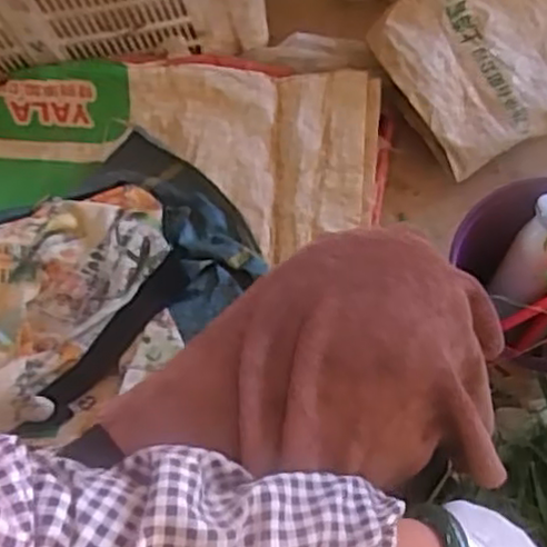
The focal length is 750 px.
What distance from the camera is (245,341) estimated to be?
15.47 inches

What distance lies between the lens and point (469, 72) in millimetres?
1045

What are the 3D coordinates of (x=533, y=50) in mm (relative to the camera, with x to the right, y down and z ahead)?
(381, -326, 1071)

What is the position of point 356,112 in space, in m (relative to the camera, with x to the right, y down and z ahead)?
(0.119, -0.224, 1.054)

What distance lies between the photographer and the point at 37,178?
111.0cm

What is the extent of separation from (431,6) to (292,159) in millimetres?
299

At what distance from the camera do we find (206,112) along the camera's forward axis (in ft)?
3.67

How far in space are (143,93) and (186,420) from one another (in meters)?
0.80

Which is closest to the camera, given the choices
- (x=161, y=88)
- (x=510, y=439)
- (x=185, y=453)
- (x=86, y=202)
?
(x=185, y=453)

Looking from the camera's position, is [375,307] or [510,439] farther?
[510,439]

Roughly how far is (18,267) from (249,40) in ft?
1.54

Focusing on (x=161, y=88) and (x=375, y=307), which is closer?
(x=375, y=307)

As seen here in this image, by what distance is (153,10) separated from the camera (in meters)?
1.05

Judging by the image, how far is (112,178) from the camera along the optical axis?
1.08 meters

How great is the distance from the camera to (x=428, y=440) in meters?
0.44

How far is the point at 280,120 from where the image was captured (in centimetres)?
109.0

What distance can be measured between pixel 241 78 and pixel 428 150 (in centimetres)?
29.1

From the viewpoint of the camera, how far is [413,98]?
1.02 metres

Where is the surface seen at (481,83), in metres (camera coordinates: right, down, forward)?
(0.296, -0.267, 1.038)

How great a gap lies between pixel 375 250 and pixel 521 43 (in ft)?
2.65

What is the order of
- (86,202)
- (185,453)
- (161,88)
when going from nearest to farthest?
(185,453)
(86,202)
(161,88)

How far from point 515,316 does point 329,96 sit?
460 millimetres
